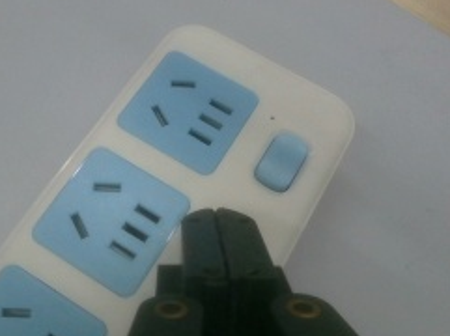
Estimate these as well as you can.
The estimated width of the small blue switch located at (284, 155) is 11 mm.
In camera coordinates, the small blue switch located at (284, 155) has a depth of 126 mm.
